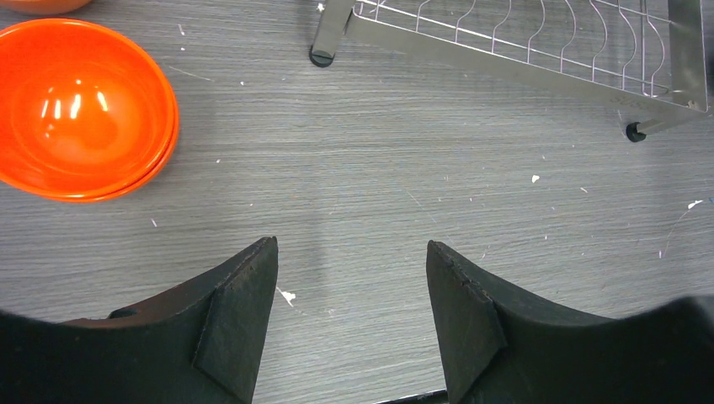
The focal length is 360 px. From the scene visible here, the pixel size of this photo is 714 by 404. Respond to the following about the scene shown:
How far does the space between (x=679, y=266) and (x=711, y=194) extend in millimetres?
111

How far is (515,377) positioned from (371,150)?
0.935 feet

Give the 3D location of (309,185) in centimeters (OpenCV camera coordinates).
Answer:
(-4.2, -1.6, 32.0)

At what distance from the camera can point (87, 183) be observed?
0.227 m

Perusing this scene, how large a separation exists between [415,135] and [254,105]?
0.152 m

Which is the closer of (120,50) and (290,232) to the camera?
(120,50)

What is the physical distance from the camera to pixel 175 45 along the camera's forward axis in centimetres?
30.5

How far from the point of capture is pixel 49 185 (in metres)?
0.216

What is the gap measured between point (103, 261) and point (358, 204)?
20.6 centimetres

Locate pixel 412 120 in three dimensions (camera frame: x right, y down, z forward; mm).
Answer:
(55, -81, 354)

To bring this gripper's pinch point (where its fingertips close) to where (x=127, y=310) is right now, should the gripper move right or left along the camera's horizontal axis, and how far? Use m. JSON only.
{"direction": "left", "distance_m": 0.046}

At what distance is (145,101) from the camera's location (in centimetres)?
25.4

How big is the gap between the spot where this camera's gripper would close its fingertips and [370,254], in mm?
179

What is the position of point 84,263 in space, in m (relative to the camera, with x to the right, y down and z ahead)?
(-0.203, 0.044, 0.268)

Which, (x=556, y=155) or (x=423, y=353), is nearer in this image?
(x=423, y=353)

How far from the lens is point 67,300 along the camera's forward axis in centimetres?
26.3

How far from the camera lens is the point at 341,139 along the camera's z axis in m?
0.333

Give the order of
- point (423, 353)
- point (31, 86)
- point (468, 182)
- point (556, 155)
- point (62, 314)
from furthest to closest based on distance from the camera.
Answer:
point (556, 155) → point (468, 182) → point (423, 353) → point (62, 314) → point (31, 86)

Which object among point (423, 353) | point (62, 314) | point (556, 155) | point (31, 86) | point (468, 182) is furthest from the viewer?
point (556, 155)

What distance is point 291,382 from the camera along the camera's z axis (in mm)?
295

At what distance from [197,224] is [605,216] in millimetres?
420

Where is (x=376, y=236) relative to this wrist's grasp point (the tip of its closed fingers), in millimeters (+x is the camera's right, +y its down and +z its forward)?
(21, 12, 180)

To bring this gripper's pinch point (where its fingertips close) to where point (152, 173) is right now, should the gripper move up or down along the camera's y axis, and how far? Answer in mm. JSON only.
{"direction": "up", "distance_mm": 38}

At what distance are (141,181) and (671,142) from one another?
22.46 inches

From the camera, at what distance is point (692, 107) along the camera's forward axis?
0.360 meters

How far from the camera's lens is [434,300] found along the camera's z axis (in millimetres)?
133

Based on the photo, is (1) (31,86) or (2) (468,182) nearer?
(1) (31,86)
